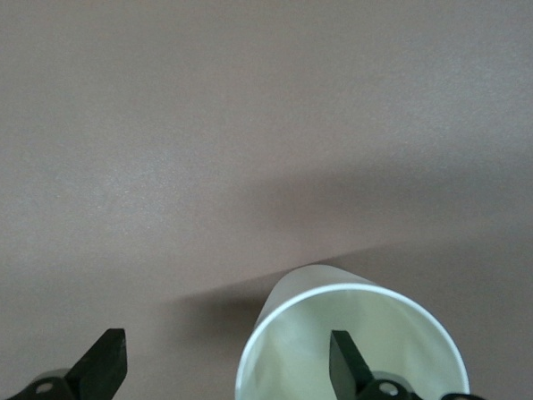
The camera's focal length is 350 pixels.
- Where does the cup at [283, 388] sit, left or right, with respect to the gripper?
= right
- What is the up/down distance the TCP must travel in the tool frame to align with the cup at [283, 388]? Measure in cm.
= down by 2.2
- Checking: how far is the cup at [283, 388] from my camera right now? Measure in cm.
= 16.9
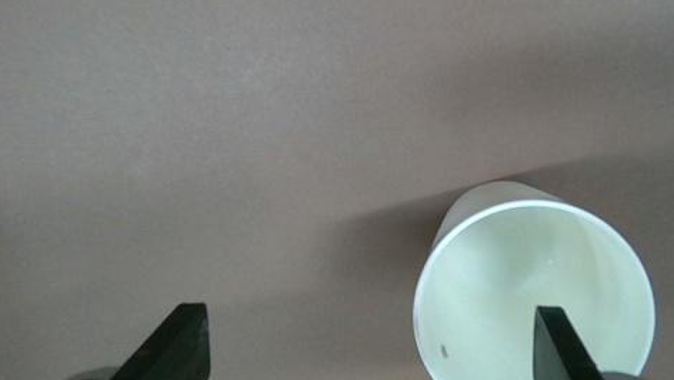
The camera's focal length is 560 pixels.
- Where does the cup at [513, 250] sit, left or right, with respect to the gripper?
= right
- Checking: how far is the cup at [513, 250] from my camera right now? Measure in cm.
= 25.6
